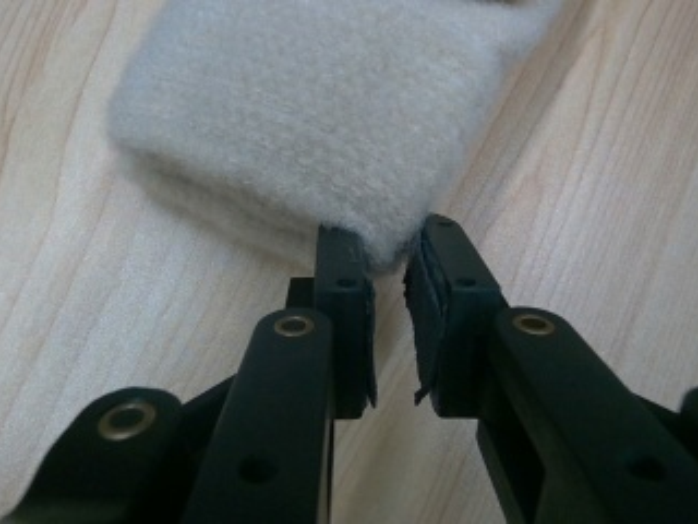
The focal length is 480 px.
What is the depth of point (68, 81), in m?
0.132
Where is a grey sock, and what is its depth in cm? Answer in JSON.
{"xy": [328, 112], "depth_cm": 10.8}
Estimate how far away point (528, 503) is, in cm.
6.4
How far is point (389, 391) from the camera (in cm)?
11.8
